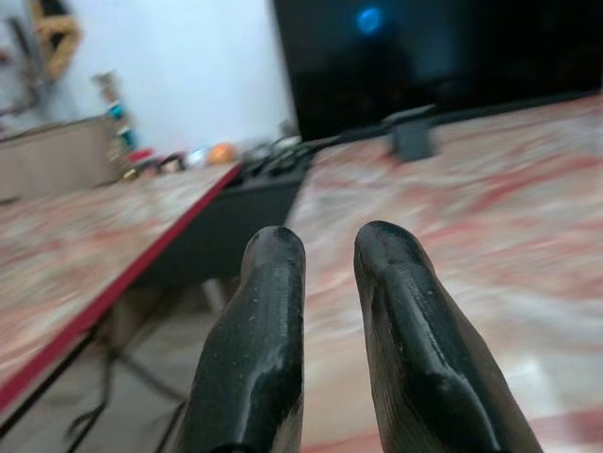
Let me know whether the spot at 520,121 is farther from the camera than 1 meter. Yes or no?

no

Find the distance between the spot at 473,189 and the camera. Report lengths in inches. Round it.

The camera is 19 inches from the spot at 473,189.

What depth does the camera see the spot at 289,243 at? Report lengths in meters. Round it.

0.09 meters or so.

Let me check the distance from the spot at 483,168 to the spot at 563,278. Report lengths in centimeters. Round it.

I'd say 31 centimeters.

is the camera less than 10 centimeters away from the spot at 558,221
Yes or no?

no

